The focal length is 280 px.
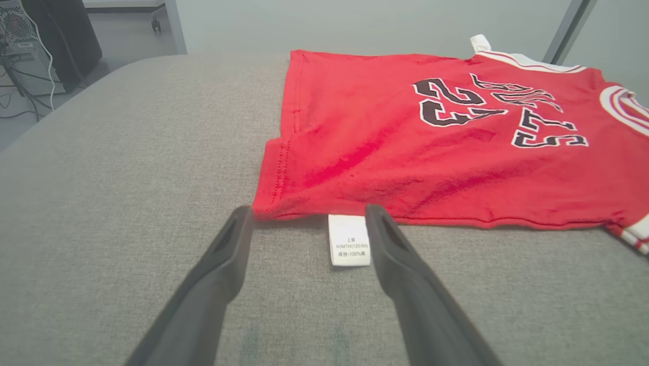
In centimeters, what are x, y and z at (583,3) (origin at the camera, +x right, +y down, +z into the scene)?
(61.3, -42.2, 64.4)

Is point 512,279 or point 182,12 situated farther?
point 182,12

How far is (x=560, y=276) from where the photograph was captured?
0.18m

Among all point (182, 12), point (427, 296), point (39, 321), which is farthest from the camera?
point (182, 12)

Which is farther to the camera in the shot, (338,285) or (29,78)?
(29,78)

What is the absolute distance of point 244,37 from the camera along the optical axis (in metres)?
0.68

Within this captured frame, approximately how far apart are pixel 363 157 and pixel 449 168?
0.06 metres

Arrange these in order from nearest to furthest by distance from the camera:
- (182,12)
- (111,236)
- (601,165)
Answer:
(111,236) → (601,165) → (182,12)

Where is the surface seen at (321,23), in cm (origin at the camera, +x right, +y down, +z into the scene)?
(-0.6, -37.9, 66.3)

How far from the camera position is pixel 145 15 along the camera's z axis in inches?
87.33

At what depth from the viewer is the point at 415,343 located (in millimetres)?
67

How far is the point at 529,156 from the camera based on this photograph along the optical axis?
225 millimetres

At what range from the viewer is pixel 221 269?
0.07m

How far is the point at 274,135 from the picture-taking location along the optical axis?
25.2 centimetres

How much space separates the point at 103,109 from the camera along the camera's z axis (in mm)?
296

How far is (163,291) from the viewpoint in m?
0.16

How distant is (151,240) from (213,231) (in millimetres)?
39

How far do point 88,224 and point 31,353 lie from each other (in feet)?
0.26

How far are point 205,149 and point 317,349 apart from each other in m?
0.17

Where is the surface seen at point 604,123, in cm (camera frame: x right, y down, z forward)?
(27.8, -5.9, 27.9)

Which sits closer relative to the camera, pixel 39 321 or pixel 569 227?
pixel 39 321

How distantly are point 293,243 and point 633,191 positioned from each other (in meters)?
0.26

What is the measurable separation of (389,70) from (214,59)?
0.25 m
